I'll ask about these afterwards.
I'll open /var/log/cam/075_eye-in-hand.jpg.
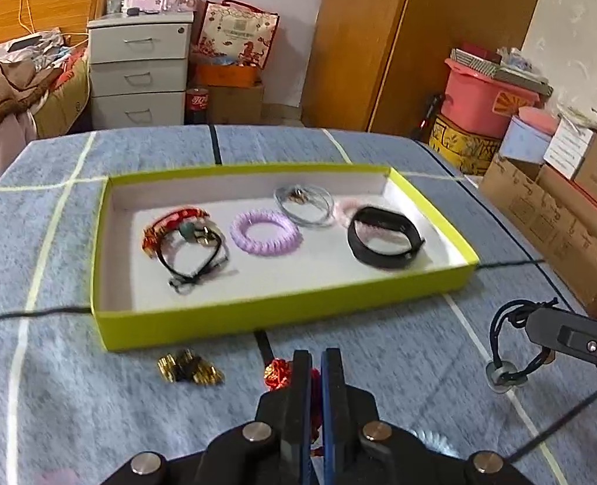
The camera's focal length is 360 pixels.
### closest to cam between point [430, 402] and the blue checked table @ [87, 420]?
blue checked table @ [87, 420]

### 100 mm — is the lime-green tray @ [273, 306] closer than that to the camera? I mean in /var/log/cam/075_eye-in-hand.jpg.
No

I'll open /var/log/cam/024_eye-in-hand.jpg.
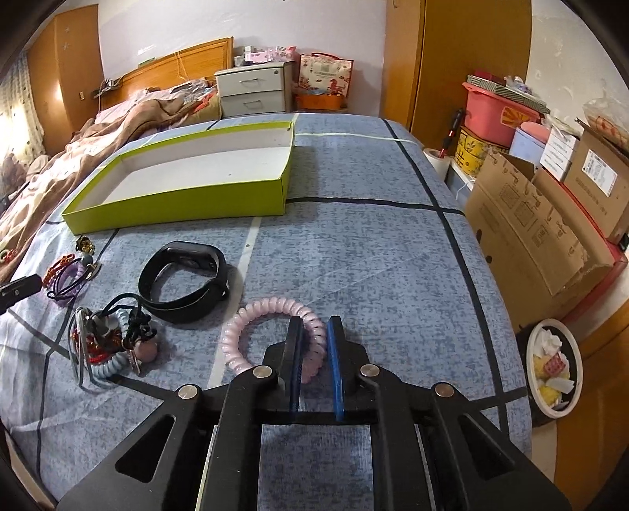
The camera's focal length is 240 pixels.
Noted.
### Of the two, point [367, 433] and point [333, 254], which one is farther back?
point [333, 254]

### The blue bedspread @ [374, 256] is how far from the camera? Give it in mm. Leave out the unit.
159

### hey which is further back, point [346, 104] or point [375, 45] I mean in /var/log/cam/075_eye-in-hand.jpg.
point [346, 104]

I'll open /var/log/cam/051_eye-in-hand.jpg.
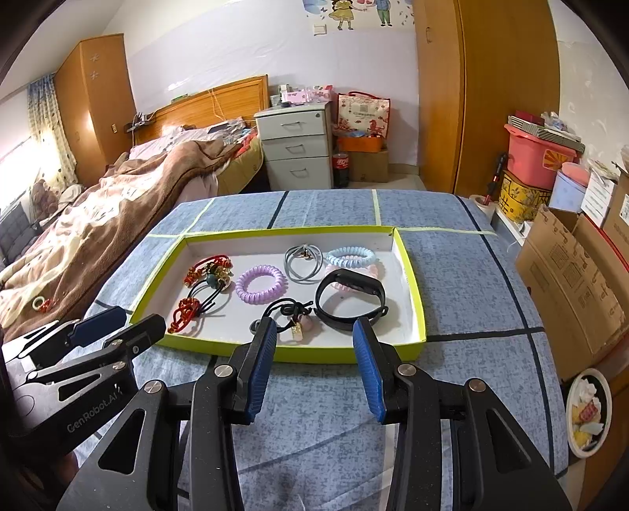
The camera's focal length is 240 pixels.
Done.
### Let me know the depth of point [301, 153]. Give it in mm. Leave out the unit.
1282

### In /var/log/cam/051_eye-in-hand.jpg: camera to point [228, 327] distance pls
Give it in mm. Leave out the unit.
221

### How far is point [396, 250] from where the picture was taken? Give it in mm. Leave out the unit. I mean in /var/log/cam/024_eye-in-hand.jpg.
161

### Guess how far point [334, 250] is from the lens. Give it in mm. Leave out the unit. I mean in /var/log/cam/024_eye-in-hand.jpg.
161

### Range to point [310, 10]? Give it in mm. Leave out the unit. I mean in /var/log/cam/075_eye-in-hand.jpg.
1549

